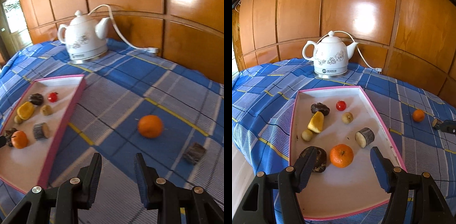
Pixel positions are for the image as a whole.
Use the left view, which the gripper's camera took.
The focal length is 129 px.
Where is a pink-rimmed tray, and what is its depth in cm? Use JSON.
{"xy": [61, 130], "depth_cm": 22.8}
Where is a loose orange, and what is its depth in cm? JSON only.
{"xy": [149, 126], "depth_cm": 20.6}
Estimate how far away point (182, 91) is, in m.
0.289
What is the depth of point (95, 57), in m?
0.407
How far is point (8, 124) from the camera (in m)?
0.248
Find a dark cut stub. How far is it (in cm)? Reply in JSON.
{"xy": [193, 153], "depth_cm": 17.2}
